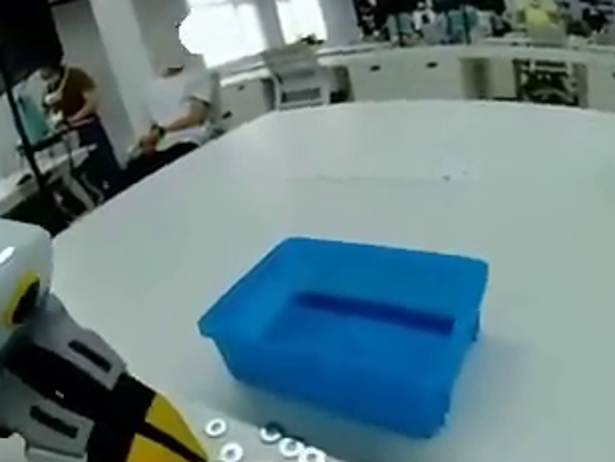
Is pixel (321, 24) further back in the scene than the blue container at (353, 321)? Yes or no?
Yes.

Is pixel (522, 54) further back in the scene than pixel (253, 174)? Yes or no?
Yes.

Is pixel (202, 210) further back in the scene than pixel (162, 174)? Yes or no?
No.

